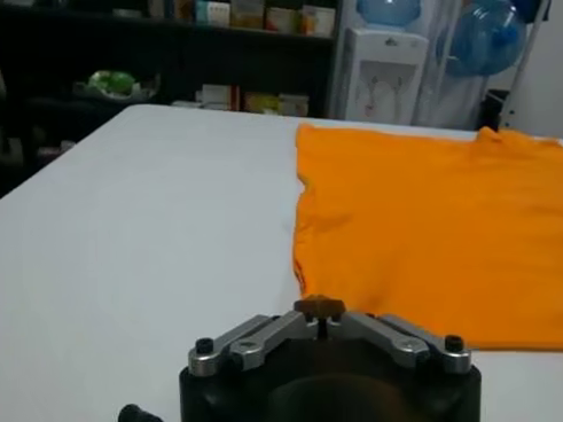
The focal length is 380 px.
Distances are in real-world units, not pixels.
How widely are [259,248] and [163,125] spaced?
34.8 cm

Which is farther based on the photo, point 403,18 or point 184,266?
point 403,18

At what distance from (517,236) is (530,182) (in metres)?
0.152

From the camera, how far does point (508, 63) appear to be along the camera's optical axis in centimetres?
146.2

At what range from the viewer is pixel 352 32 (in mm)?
1538

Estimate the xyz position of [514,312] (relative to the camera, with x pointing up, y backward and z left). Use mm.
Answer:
(-76, -272, -175)

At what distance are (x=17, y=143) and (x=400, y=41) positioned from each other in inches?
76.68

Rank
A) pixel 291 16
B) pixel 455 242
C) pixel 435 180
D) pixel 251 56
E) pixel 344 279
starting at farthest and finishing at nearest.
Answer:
pixel 251 56
pixel 291 16
pixel 435 180
pixel 455 242
pixel 344 279

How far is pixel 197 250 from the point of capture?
320mm

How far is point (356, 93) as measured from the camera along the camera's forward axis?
62.65 inches

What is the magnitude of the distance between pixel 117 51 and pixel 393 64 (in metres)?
1.322

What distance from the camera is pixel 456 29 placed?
1532mm

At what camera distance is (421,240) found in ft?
1.145

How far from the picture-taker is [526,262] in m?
0.329

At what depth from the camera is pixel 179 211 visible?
1.229ft

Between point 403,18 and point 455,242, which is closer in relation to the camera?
point 455,242

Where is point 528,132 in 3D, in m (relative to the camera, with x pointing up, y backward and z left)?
(0.435, -2.012, -1.366)
